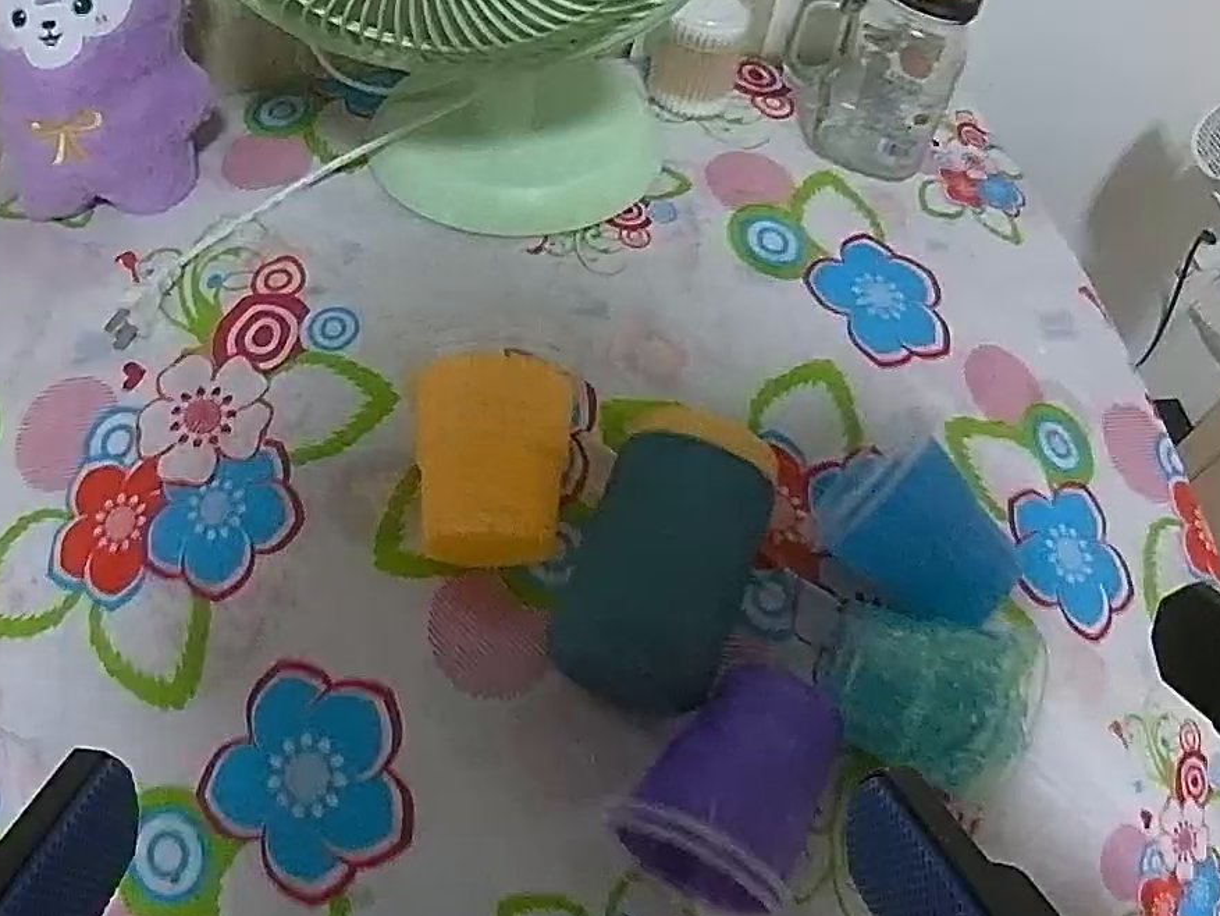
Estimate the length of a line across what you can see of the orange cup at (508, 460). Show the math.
Actual size ~ 6.2 cm
Endpoints: (415, 460), (572, 460)
Size in the image = 572 - 415 = 157 px
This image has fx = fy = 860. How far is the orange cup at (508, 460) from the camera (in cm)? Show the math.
Depth = focal length * actual size / size in the image = 860 * 6.2 / 157 = 34.0 cm
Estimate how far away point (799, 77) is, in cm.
51.6
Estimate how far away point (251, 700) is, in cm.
34.0
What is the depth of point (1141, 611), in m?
0.347
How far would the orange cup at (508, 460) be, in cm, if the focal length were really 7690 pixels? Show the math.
Depth = focal length * actual size / size in the image = 7690 * 6.2 / 157 = 303.7 cm
